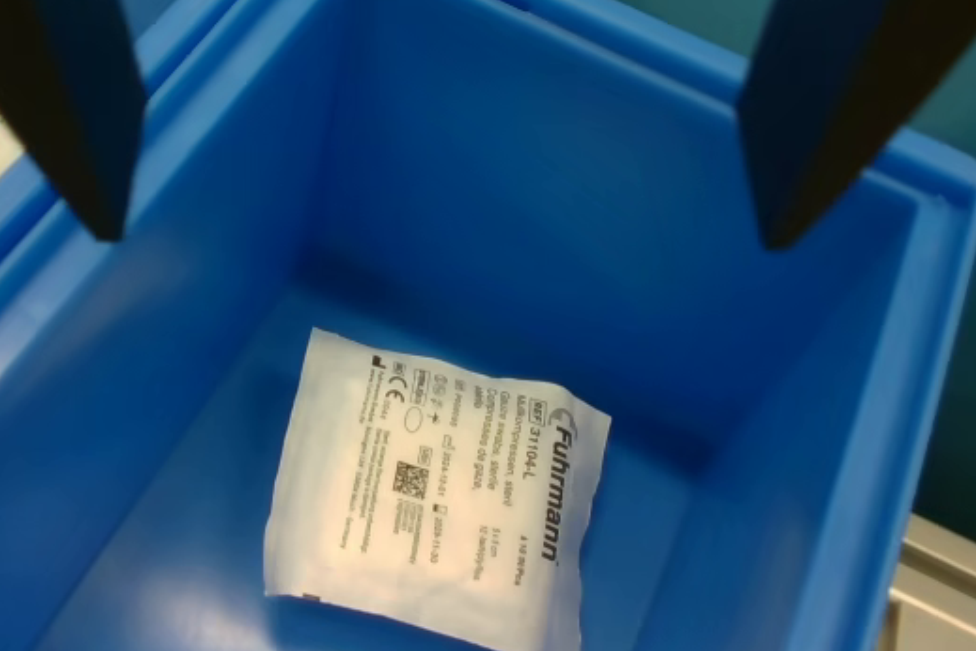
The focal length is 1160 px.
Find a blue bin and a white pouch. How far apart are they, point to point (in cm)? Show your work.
Blue bin: pixel (427, 149), depth ≈ 29.8 cm
White pouch: pixel (437, 484), depth ≈ 28.2 cm
Offset in the image plane ≈ 8.3 cm
Depth offset = 29.8 - 28.2 = 1.6 cm
Distance = sqrt(offset in the image plane^2 + depth offset^2) = sqrt(8.3^2 + 1.6^2) = 8.5 cm
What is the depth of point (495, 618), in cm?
27.2
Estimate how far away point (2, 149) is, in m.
0.335
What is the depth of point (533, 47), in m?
0.257
